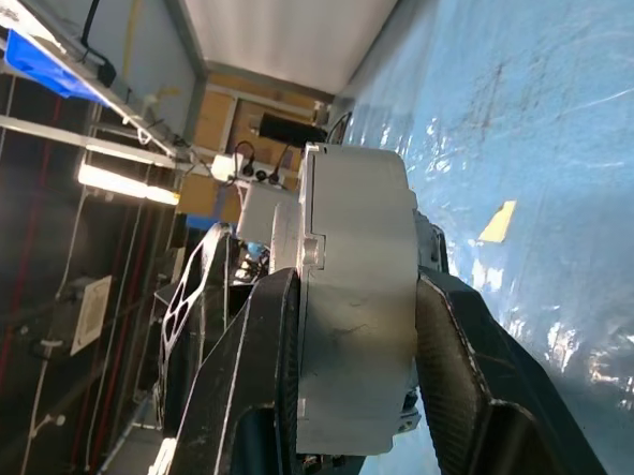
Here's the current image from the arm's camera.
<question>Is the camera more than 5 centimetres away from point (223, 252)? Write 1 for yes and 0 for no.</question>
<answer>1</answer>
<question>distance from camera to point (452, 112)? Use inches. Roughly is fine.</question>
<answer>~14 inches</answer>
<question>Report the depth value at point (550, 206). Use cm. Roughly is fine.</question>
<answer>~21 centimetres</answer>
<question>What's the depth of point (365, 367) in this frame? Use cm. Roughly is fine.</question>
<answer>~9 centimetres</answer>
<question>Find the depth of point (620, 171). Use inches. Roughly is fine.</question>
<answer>~7 inches</answer>
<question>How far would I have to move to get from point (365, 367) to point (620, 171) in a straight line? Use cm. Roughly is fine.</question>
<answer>~15 centimetres</answer>
